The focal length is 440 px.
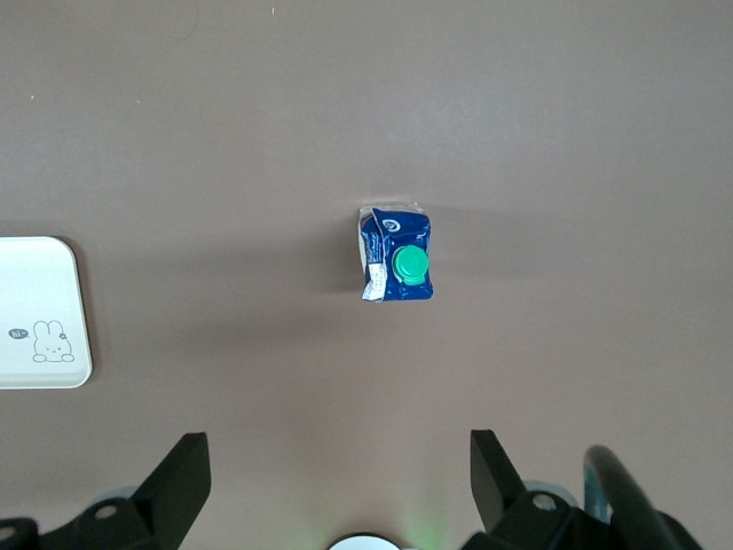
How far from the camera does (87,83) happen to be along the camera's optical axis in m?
0.554

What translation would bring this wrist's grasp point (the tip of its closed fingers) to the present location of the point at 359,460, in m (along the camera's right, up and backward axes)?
(-0.004, -0.216, -0.502)

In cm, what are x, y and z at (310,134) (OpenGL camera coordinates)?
(-7.4, 18.1, -56.3)

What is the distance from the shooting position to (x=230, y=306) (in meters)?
0.616

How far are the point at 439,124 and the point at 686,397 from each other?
0.525 m

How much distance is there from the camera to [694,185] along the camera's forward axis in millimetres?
567

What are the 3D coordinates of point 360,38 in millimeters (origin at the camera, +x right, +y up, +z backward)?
(-11, 290, -536)

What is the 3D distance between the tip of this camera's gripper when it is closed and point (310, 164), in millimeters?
460

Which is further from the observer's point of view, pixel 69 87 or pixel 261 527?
pixel 261 527

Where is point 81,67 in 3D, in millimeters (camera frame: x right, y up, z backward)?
(-360, 263, -549)

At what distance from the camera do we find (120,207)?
58.8 cm

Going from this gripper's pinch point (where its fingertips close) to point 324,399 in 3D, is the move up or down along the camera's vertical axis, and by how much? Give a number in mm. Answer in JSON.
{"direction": "down", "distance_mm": 118}

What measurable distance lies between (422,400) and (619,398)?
0.934 ft

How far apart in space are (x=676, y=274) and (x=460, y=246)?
11.62 inches

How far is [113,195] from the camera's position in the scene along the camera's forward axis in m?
0.584

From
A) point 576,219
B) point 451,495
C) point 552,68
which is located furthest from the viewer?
point 451,495

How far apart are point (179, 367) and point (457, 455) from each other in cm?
42.9

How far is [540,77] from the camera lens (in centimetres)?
54.2

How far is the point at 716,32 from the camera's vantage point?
1.730 feet

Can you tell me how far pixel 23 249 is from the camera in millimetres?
598

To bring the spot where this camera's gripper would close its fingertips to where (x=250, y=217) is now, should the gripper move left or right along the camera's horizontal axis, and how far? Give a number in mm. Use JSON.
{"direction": "left", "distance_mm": 147}

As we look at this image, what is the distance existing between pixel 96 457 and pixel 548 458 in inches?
26.99

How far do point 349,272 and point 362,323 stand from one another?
75 mm

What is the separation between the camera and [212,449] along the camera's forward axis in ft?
2.184

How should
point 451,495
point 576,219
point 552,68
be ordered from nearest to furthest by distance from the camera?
1. point 552,68
2. point 576,219
3. point 451,495

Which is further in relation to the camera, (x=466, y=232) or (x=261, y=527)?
(x=261, y=527)
